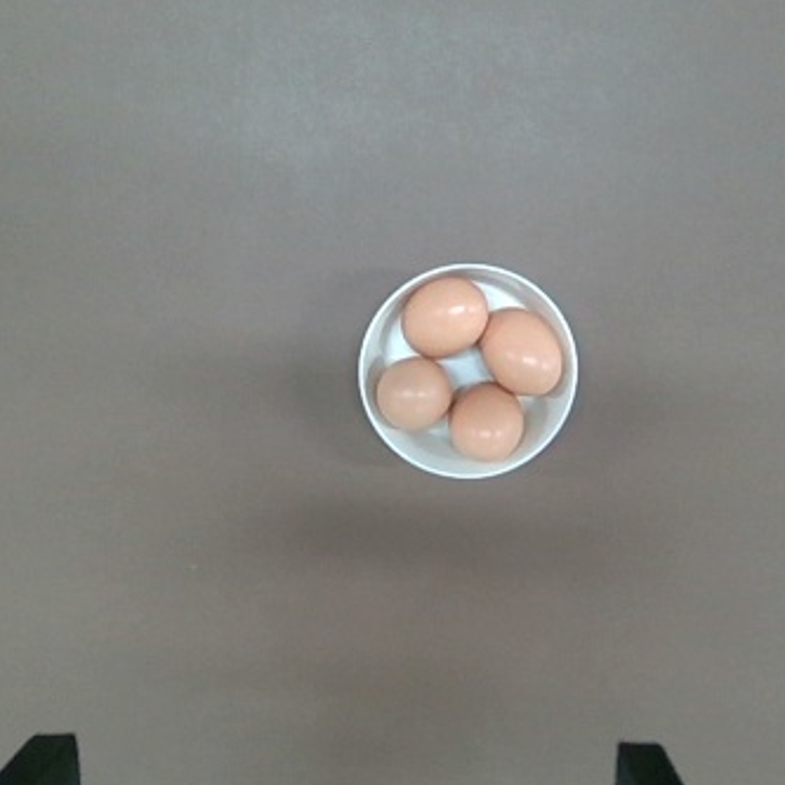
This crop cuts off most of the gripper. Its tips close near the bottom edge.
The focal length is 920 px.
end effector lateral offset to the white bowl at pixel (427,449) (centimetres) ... 2.1 to the right
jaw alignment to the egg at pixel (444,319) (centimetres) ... 2.9 to the right / 7.9 up
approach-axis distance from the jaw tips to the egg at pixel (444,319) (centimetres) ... 33.9
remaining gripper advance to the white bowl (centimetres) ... 35.4
